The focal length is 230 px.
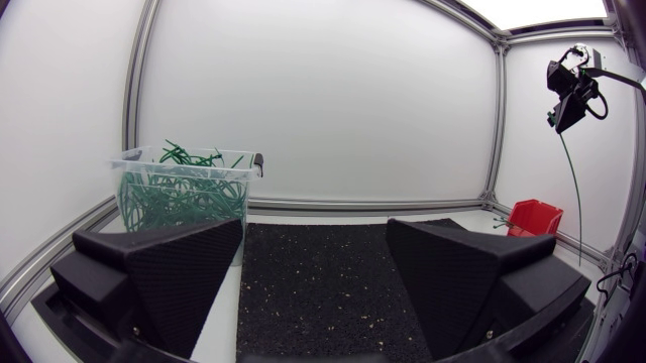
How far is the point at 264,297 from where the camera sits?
27.3cm

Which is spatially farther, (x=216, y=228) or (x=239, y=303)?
(x=239, y=303)

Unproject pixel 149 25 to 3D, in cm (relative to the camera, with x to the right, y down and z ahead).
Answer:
(-45.4, -38.6, 42.6)

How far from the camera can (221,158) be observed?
43.6 centimetres

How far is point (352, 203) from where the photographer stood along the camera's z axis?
2.160 ft

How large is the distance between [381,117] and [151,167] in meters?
0.599

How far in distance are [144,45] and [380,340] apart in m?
0.794

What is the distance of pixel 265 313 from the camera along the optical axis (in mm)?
243

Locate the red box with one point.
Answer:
(534, 214)

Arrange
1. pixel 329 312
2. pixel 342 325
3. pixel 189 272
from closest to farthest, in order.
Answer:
pixel 189 272
pixel 342 325
pixel 329 312

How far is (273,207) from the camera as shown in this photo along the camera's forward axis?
59.8 centimetres

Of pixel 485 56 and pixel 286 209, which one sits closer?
pixel 286 209

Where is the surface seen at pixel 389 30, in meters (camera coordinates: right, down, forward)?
(0.239, -0.422, 0.606)

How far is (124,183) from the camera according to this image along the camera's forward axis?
0.282 meters

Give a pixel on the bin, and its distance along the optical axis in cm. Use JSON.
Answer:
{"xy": [183, 192], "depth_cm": 30.2}

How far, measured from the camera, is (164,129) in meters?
0.533

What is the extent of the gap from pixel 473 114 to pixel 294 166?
28.81 inches

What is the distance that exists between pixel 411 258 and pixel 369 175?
61.7 cm

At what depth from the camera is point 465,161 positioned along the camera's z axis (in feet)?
2.520
